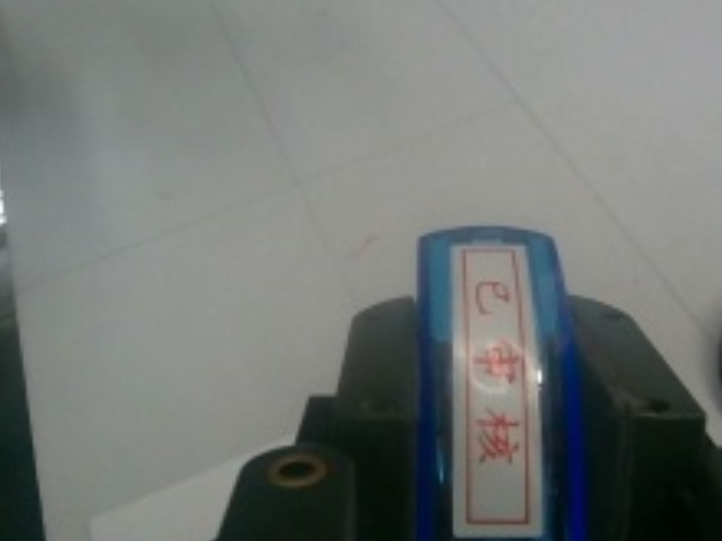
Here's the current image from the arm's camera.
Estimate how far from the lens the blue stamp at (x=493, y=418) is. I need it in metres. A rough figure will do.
about 0.08 m

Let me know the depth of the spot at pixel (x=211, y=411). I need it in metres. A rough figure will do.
about 0.22 m

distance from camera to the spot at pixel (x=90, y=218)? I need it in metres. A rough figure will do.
about 0.28 m

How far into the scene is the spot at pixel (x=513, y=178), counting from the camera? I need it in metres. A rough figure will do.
about 0.26 m

